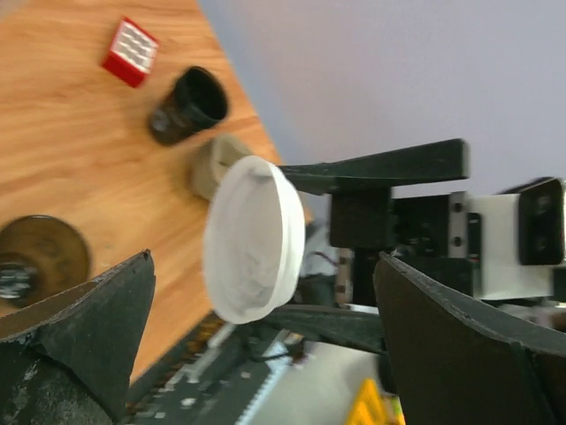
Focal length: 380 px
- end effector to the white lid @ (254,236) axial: 3.5 cm
